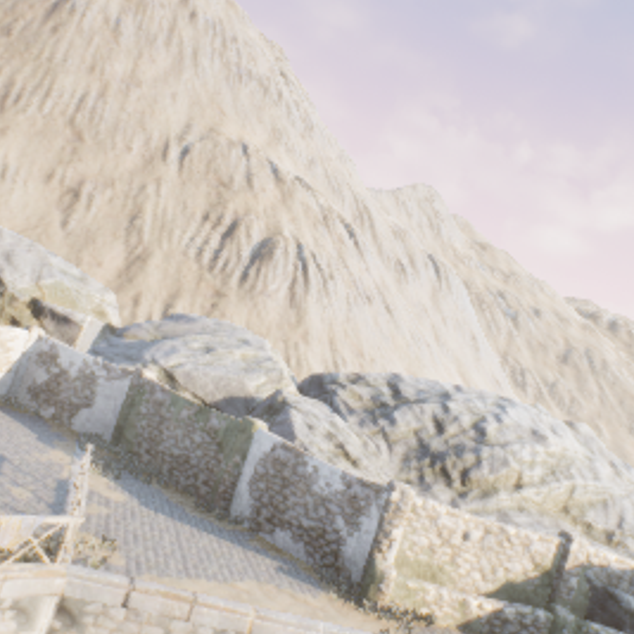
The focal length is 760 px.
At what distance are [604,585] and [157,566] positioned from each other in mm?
13902

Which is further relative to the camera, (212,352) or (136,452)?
(212,352)

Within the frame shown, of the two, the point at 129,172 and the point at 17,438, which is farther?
the point at 129,172

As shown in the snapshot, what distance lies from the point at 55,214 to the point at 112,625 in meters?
45.4

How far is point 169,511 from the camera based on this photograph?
940 inches

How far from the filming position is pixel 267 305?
58548mm

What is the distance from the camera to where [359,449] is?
2868 cm

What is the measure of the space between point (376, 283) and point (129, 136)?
27.3 meters

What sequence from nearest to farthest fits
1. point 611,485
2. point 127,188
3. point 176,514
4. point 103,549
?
point 103,549 < point 176,514 < point 611,485 < point 127,188

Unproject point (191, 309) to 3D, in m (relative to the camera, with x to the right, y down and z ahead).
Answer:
(-9.02, -0.67, 54.67)

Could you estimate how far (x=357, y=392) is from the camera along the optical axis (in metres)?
34.0

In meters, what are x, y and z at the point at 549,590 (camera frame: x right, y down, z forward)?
(7.08, 8.22, 23.57)

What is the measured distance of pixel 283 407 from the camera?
96.9 ft

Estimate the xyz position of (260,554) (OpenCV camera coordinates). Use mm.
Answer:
(-1651, 6823, 22583)

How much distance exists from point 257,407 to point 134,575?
1267 centimetres

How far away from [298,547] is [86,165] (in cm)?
4799

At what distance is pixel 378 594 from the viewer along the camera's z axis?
21.0m

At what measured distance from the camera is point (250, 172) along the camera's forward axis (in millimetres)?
73338

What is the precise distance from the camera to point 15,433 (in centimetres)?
2720

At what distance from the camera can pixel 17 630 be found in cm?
1602

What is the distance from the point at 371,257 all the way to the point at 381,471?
52539 millimetres

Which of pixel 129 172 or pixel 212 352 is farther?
pixel 129 172

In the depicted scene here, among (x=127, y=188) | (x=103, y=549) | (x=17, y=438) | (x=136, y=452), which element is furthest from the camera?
(x=127, y=188)
